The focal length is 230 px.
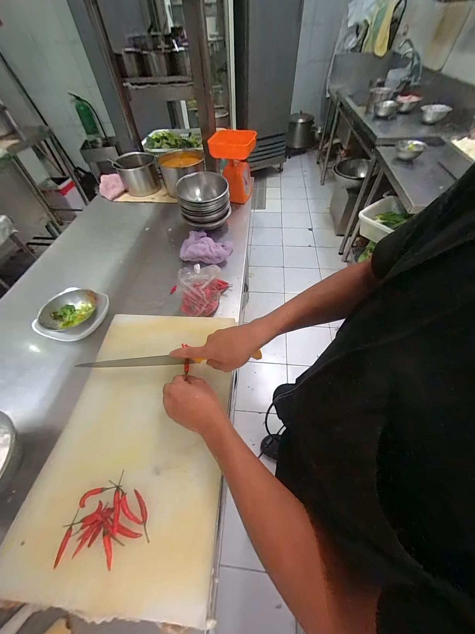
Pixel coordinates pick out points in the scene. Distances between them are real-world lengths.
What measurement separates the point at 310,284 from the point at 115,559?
195.4cm

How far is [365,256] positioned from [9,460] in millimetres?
1828

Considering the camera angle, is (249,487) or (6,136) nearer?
(249,487)

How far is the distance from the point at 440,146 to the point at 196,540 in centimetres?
184.7

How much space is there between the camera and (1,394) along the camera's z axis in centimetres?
48.7

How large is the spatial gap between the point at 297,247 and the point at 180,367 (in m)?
1.991

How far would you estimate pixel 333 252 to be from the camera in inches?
83.54

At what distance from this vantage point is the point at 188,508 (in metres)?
0.341

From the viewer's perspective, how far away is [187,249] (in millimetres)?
715

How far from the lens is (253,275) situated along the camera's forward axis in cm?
189.9

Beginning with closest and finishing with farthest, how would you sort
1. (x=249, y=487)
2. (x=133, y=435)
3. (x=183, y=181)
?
(x=249, y=487), (x=133, y=435), (x=183, y=181)

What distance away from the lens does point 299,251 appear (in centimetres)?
217.0

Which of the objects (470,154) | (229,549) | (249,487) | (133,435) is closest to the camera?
(249,487)

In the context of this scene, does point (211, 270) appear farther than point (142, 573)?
Yes

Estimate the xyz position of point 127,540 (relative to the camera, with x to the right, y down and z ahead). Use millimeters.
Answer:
(-154, 311, 316)

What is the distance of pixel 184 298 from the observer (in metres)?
0.578

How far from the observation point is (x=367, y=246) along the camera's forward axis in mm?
1728

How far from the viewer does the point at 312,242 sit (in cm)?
217.1

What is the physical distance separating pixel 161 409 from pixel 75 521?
182 millimetres

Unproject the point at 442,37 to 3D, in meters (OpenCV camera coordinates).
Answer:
(1.414, -1.926, 1.561)

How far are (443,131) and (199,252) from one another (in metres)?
1.920

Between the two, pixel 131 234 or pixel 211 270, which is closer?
pixel 211 270

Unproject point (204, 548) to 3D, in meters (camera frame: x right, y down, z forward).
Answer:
(-0.045, 0.320, 0.313)
